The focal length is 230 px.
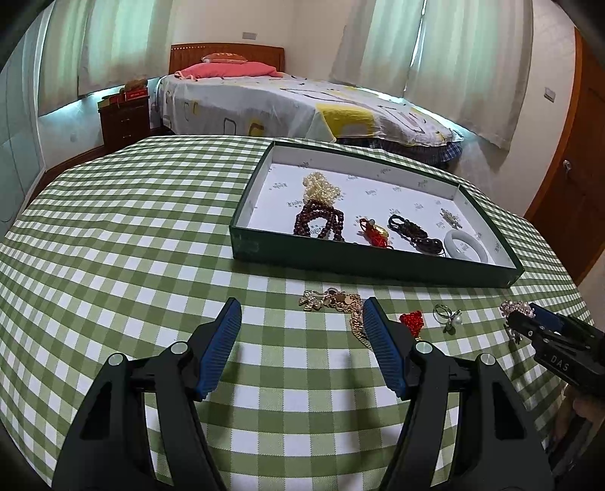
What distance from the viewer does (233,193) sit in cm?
26.3

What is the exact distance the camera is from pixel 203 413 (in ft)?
0.318

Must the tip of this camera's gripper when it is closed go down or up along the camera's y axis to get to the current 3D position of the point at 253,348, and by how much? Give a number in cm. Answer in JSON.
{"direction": "down", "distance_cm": 3.2}

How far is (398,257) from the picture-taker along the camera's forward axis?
0.568ft

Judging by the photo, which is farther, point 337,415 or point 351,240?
point 351,240

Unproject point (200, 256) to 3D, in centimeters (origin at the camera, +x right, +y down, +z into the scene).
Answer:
(-8.6, 1.1, 18.5)

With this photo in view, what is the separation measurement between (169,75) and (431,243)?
7.757ft

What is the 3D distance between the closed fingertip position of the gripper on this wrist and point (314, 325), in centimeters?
3.4

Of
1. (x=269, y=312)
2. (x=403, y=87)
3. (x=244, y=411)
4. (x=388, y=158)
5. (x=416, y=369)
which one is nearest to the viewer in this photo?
(x=416, y=369)

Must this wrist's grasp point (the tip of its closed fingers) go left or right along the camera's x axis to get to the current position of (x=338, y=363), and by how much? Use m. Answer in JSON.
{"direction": "right", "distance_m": 0.023}

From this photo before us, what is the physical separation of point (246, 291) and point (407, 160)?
1.756ft

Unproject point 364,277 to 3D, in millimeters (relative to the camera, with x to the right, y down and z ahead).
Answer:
(53, 29, 194)

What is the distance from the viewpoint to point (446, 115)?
1.231 meters

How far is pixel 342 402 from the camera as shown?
115 mm

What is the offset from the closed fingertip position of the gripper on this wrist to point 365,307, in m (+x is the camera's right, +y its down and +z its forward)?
(0.033, -0.002, -0.015)

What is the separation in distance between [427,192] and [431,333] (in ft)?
0.903

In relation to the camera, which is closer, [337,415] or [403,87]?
[337,415]

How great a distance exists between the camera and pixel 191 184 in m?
0.268

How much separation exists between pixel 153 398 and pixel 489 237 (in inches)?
16.09

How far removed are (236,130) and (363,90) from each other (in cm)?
151.7

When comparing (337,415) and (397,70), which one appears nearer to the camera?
(337,415)

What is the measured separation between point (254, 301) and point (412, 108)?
177.7 cm

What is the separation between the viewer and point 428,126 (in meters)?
1.058

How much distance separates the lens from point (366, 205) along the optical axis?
0.931 ft

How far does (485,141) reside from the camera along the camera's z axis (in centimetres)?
115.2

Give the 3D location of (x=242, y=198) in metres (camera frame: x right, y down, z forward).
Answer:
(-0.052, -0.039, 0.195)

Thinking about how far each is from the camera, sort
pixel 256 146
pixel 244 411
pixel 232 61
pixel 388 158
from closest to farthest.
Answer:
1. pixel 244 411
2. pixel 256 146
3. pixel 388 158
4. pixel 232 61
